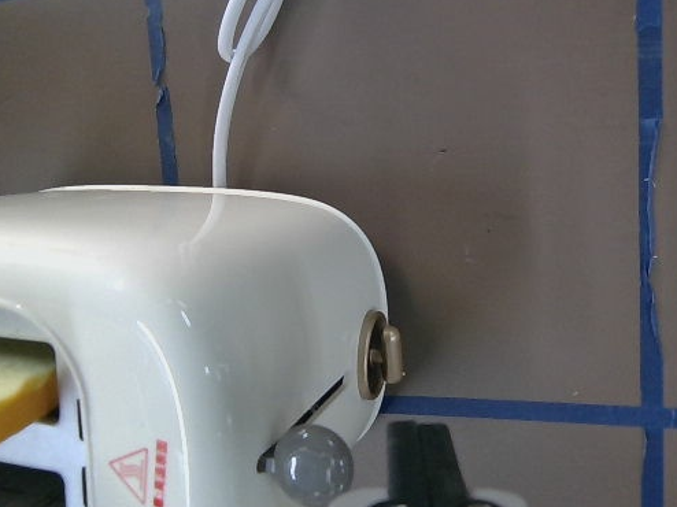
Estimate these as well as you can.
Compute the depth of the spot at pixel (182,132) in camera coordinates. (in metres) 0.349 m
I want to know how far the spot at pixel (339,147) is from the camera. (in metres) 0.321 m
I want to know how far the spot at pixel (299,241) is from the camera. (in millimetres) 256 mm
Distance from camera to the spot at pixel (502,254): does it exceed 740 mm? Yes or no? No
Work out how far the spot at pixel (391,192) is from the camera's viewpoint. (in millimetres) 316 mm
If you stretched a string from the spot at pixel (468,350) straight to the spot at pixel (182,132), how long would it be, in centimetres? 19.1 cm
